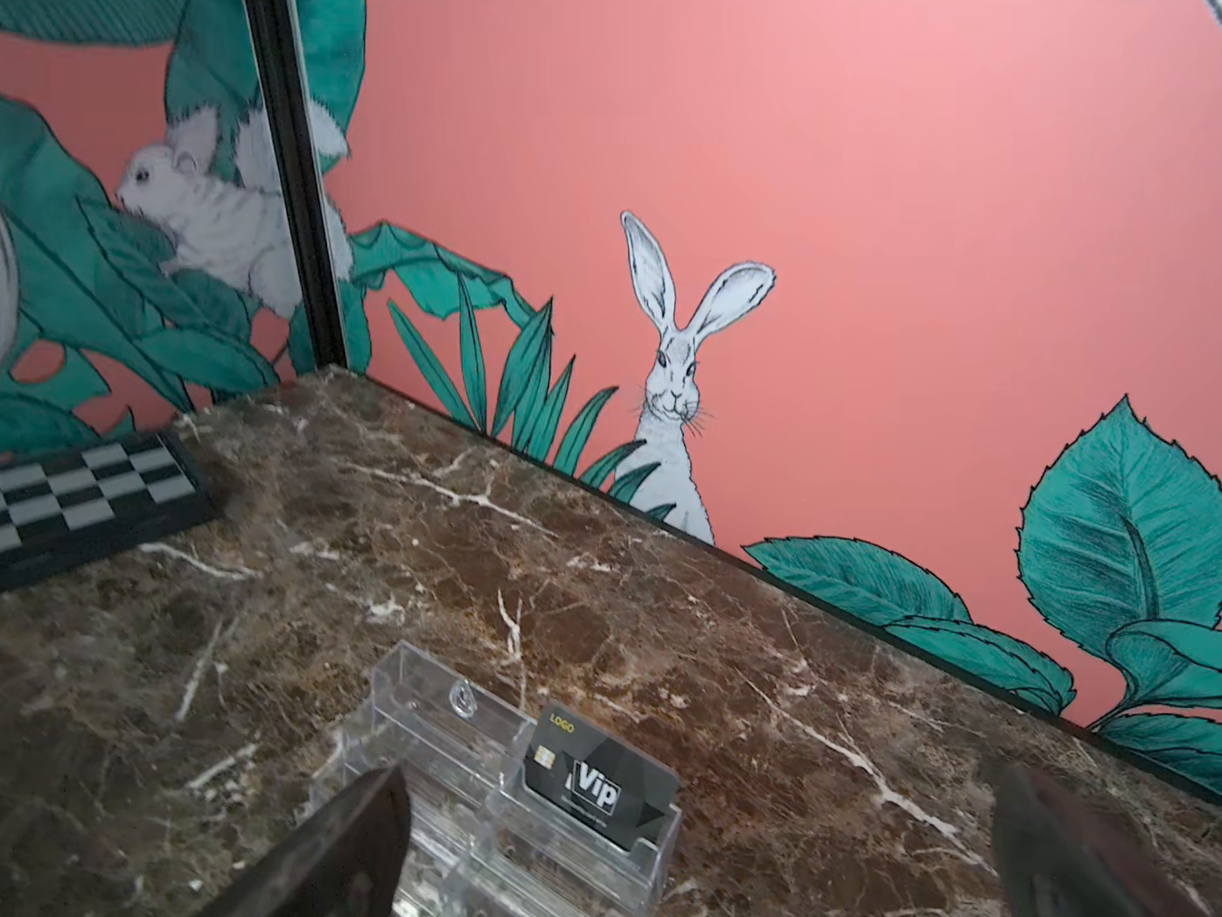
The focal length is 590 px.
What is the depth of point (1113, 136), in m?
0.396
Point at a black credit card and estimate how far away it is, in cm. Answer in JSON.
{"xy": [612, 786], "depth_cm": 32.2}
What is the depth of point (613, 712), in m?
0.466
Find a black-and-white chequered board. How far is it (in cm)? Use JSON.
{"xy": [6, 523], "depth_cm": 46.7}
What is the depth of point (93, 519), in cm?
48.6
